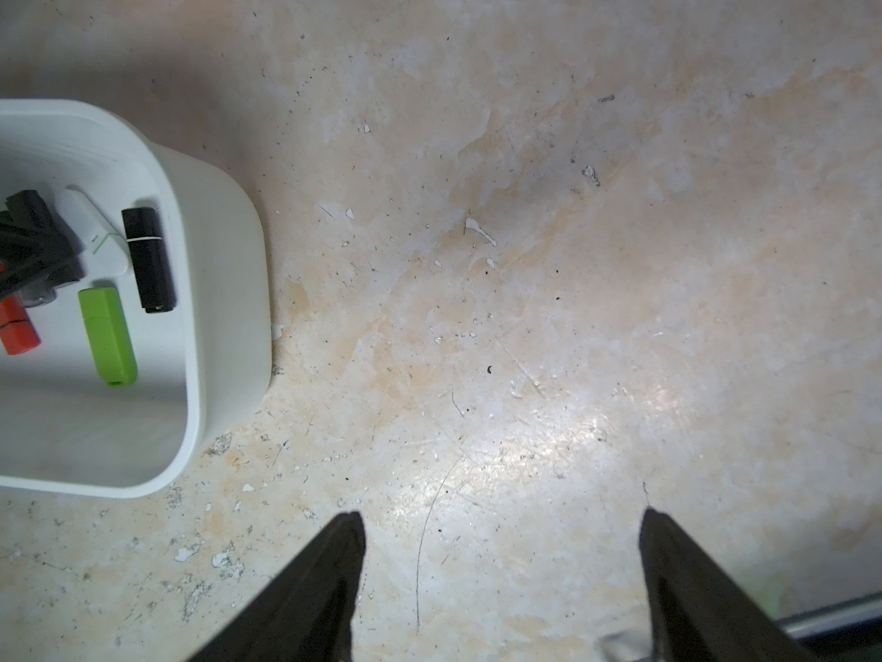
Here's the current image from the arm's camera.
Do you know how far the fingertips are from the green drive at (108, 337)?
Around 27.1 cm to the green drive at (108, 337).
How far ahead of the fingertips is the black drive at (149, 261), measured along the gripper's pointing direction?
Around 14.4 cm forward.
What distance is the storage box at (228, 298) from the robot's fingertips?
It's 16.2 cm.
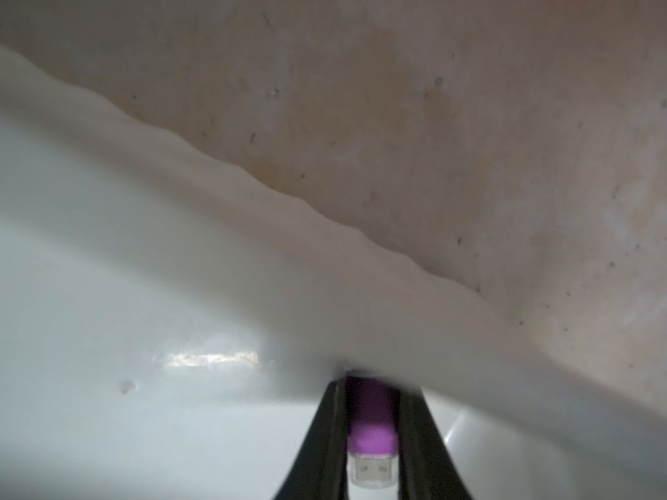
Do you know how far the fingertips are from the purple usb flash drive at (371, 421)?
Around 1.2 cm to the purple usb flash drive at (371, 421).
